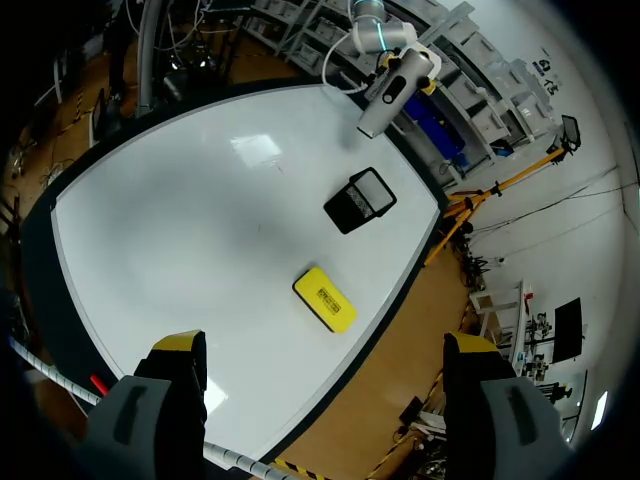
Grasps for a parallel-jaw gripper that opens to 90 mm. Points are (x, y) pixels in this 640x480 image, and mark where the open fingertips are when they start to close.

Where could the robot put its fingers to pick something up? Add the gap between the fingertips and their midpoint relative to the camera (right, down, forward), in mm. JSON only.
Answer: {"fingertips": [[345, 180], [379, 219]], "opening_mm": 90, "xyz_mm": [65, -78, 356]}

